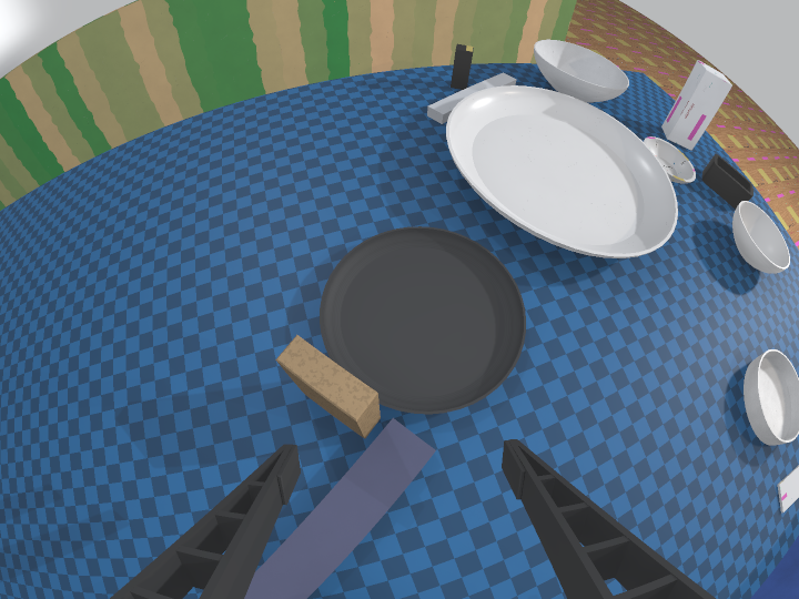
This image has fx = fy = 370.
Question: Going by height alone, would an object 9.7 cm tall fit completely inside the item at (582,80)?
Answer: no

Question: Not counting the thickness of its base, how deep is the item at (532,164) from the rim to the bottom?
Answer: 2.5 cm

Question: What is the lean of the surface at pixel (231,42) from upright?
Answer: 0°

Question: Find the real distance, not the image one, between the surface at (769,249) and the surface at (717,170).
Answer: 12.7 cm

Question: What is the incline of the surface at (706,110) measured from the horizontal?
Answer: 90°

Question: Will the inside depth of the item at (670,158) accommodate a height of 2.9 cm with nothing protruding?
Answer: no

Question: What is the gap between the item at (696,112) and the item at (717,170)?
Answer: 4.2 cm

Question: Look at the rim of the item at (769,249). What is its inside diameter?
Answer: 9.7 cm

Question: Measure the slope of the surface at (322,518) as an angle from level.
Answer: 0°

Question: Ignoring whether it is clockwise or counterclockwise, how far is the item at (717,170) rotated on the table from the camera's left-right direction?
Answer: 40°

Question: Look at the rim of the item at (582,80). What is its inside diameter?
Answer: 14.0 cm

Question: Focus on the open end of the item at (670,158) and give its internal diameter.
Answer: 7.4 cm

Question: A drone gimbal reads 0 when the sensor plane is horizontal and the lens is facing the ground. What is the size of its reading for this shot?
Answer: 28°

